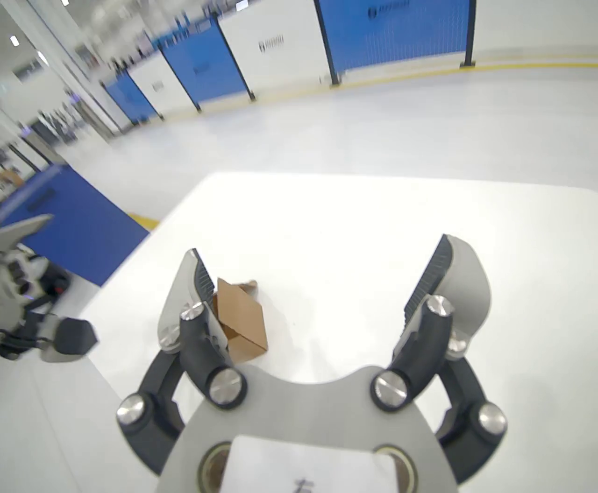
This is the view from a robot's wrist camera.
Q1. which of the carton @ (243, 321) and the spot at pixel (195, 176) does the camera see from farther away
A1. It would be the spot at pixel (195, 176).

Q2. The spot at pixel (284, 102) is less than 5 ft from camera, true? (yes/no)
A2. no

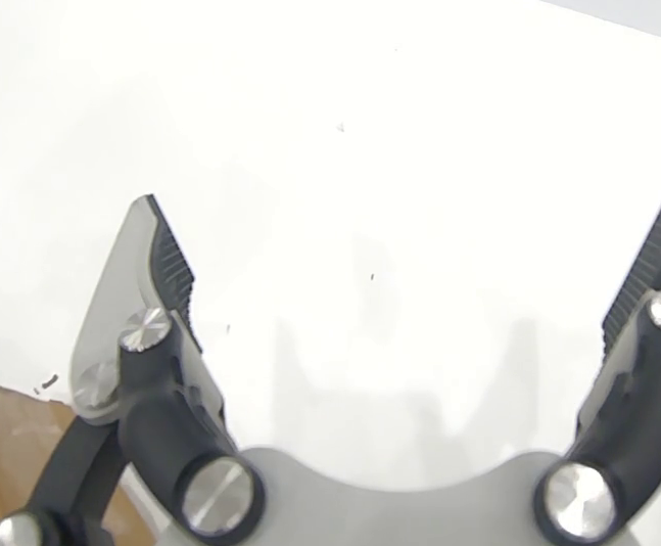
Q3. which of the spot at pixel (474, 36) and the spot at pixel (570, 187) does the camera see from farther away
A3. It would be the spot at pixel (474, 36).

Q4. The table @ (337, 58) is less than 0.6 ft from camera, true? (yes/no)
A4. no

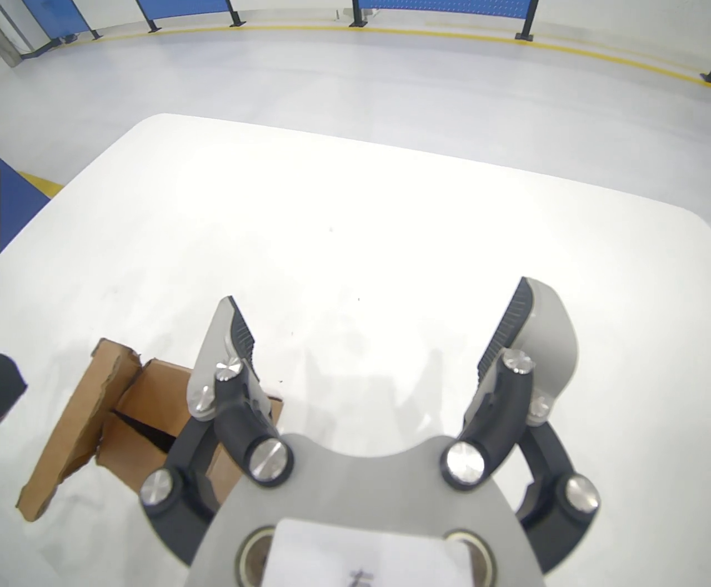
Q5. which of the spot at pixel (282, 35) and the spot at pixel (127, 246) does the camera see from farther away
A5. It would be the spot at pixel (282, 35).

Q6. The spot at pixel (218, 278) is less than 2 ft from camera, true? (yes/no)
A6. yes

